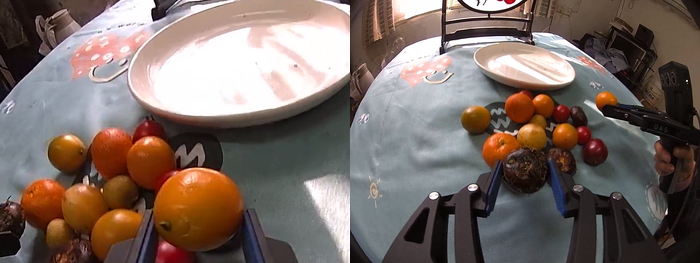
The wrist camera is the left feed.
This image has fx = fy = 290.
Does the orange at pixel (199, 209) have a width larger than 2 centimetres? Yes
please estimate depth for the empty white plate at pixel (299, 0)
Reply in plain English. Close to 32.8 centimetres.
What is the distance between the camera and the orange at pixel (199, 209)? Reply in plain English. Its depth is about 10.3 centimetres.
